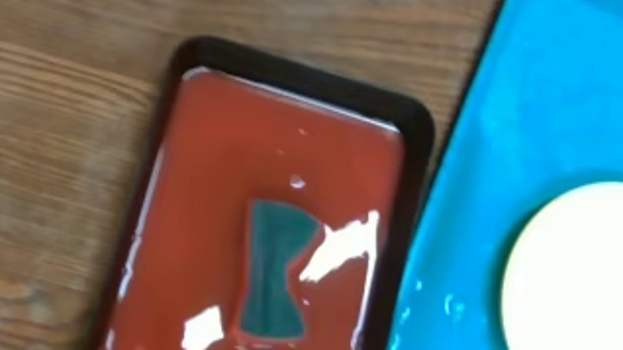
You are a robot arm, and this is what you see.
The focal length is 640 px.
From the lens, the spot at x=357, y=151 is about 0.466 meters away.
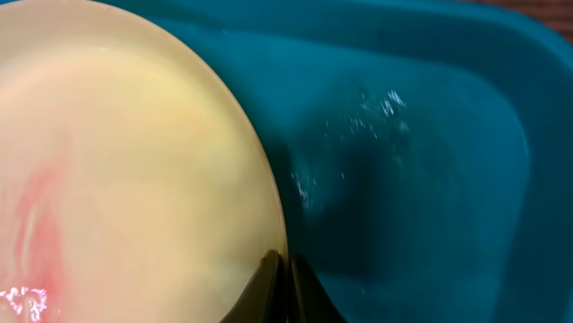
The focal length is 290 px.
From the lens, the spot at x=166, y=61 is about 0.113 meters away.
